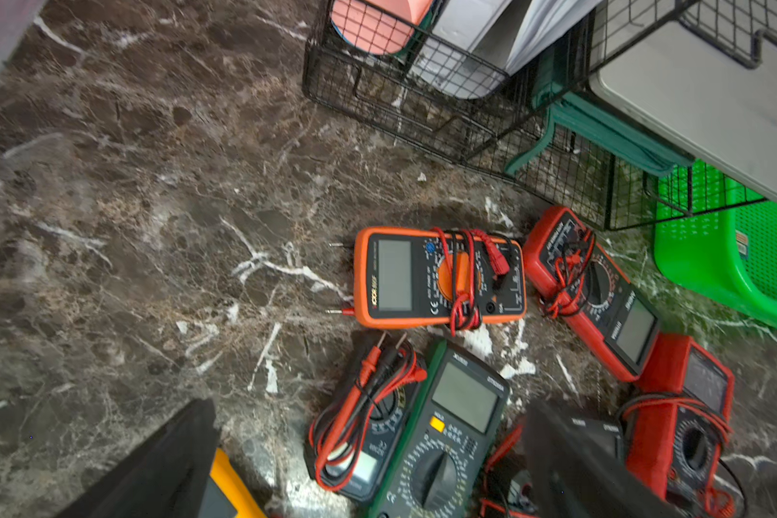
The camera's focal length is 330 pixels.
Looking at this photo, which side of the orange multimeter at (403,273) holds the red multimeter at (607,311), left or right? right
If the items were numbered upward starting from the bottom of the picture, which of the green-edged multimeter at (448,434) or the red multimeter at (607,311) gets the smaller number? the green-edged multimeter
